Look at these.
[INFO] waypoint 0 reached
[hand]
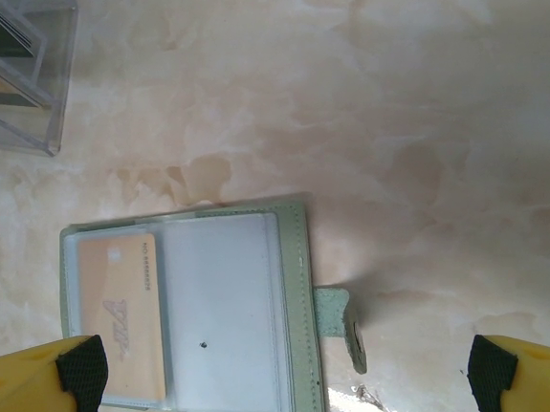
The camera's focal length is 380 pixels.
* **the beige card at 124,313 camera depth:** 202 mm
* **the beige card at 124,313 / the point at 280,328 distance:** 90 mm
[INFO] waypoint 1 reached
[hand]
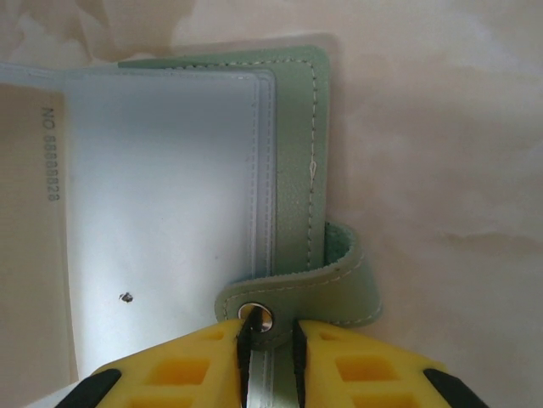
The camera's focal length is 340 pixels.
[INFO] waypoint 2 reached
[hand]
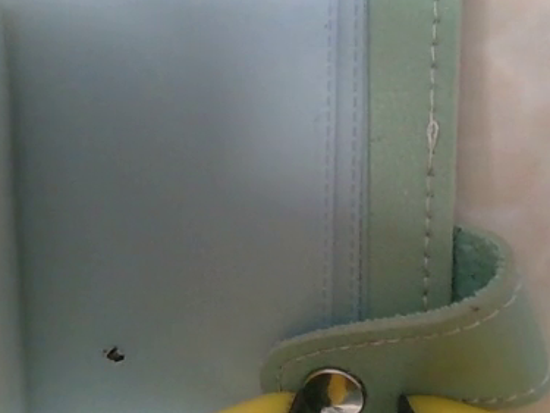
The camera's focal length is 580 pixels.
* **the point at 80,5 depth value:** 95 mm
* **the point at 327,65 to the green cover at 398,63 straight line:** 10 mm
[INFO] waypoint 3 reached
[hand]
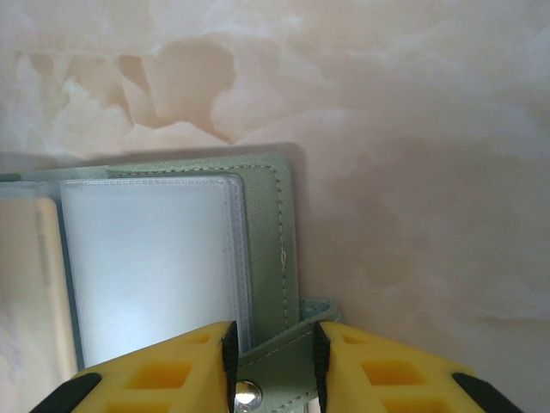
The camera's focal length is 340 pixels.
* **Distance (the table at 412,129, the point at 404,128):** 2 mm
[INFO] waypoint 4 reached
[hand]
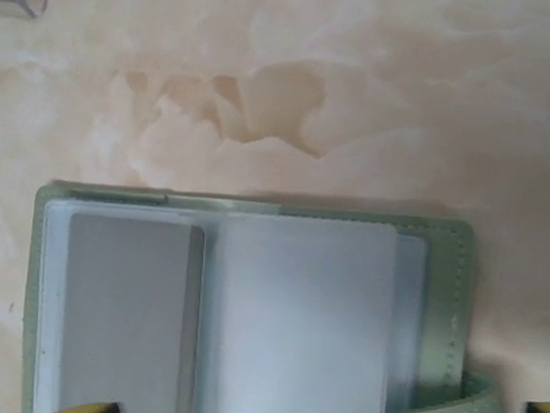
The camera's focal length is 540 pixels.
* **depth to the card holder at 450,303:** 141 mm
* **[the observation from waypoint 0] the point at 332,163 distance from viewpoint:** 168 mm
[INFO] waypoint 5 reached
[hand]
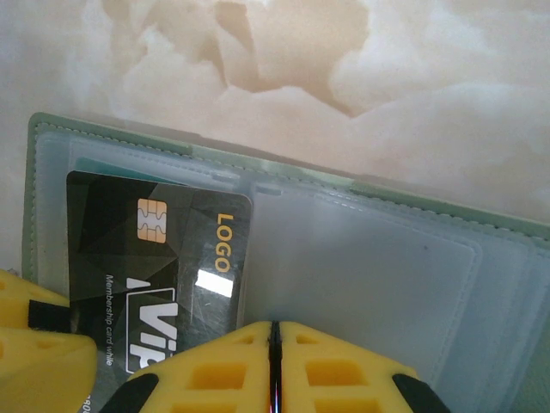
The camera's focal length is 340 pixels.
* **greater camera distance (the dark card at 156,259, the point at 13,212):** The point at 13,212
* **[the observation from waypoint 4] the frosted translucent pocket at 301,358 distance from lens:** 155 mm
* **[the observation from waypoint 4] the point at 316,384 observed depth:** 153 mm
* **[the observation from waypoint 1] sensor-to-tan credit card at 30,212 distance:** 99 mm
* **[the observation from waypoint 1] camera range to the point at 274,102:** 81 mm
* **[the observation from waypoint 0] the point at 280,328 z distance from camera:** 169 mm
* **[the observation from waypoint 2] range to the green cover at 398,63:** 79 mm
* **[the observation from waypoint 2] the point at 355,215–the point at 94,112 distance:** 45 mm
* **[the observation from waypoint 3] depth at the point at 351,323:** 94 mm
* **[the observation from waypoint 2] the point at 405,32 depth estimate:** 78 mm
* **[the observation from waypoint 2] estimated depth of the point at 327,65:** 82 mm
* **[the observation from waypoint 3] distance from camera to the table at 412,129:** 82 mm
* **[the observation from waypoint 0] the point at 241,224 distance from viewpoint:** 184 mm
